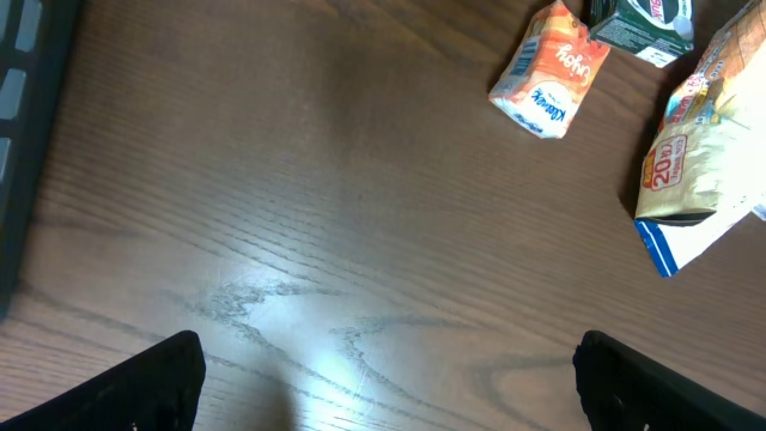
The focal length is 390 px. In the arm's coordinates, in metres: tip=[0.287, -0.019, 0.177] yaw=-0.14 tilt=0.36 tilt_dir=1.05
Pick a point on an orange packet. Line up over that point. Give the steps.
Orange packet: at (539, 91)
Going straight down, the gripper lands at: (348, 232)
Error right in the picture: about 0.119 m
Error up in the picture: about 0.096 m
Picture right, in the arm's axes = (cos(yaw), sin(yaw)) = (cos(-0.14), sin(-0.14)) = (0.990, -0.140)
Picture up, in the arm's axes = (-sin(yaw), cos(yaw)) = (0.140, 0.990)
Move = error right * picture right + error up * picture up = 0.119 * (0.990, -0.140) + 0.096 * (0.140, 0.990) = (0.131, 0.078) m
Goal = tip + move = (0.287, -0.019) + (0.131, 0.078) = (0.418, 0.059) m
Length of the move = sqrt(0.131^2 + 0.078^2) = 0.152 m
Lined up before the move (within 0.02 m)? 0.152 >= 0.02, so no
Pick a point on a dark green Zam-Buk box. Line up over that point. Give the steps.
Dark green Zam-Buk box: at (644, 28)
Going straight down, the gripper lands at: (348, 232)
Error right in the picture: about 0.180 m
Error up in the picture: about 0.134 m
Picture right, in the arm's axes = (cos(yaw), sin(yaw)) = (cos(-0.14), sin(-0.14)) = (0.990, -0.140)
Picture up, in the arm's axes = (-sin(yaw), cos(yaw)) = (0.140, 0.990)
Move = error right * picture right + error up * picture up = 0.180 * (0.990, -0.140) + 0.134 * (0.140, 0.990) = (0.197, 0.107) m
Goal = tip + move = (0.287, -0.019) + (0.197, 0.107) = (0.484, 0.088) m
Length of the move = sqrt(0.197^2 + 0.107^2) = 0.224 m
Lined up before the move (within 0.02 m)? 0.224 >= 0.02, so no
